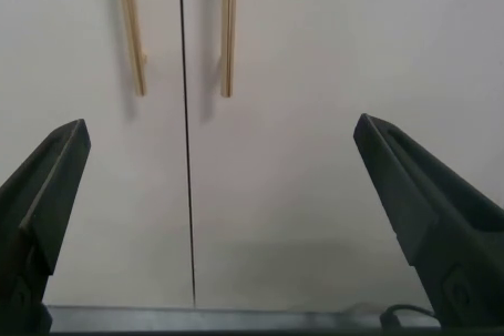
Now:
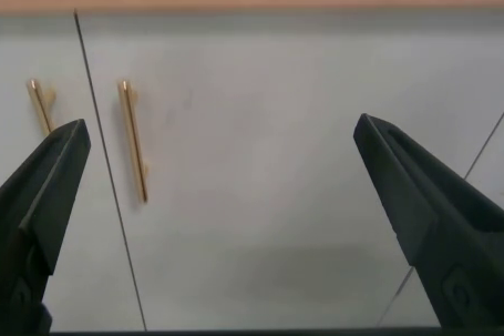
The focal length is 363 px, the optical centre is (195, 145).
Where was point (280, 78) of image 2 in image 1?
out of view
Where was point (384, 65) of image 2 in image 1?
out of view
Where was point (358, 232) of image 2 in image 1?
[457, 156]
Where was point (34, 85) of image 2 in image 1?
out of view
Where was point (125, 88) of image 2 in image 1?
out of view
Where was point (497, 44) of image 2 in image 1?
out of view
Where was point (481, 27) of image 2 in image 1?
out of view
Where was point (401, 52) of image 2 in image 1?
out of view
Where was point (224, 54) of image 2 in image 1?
out of view
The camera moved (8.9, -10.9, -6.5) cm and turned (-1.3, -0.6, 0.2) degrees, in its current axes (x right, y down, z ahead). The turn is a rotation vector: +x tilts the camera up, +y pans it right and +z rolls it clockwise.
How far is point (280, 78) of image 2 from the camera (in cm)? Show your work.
In image 1: out of view, so can't triangulate
Estimated depth ≈ 31.8 cm
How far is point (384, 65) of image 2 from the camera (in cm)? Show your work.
In image 1: out of view, so can't triangulate
Estimated depth ≈ 30.9 cm
